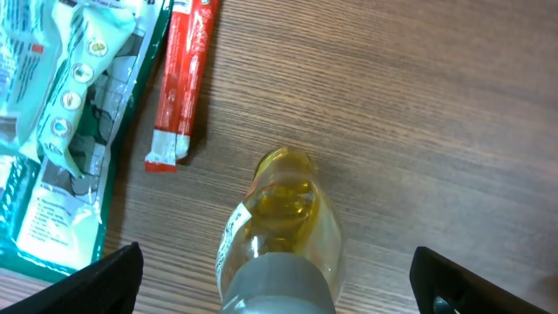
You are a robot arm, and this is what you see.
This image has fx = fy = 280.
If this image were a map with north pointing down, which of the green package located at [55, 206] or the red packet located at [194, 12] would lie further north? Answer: the green package
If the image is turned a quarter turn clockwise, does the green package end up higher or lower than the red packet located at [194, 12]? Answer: higher
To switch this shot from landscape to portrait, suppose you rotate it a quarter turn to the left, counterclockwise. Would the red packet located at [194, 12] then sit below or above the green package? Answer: above
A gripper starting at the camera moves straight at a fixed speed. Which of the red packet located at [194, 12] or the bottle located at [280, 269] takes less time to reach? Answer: the bottle
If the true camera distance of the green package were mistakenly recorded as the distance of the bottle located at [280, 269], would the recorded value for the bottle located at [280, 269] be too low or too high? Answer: too high
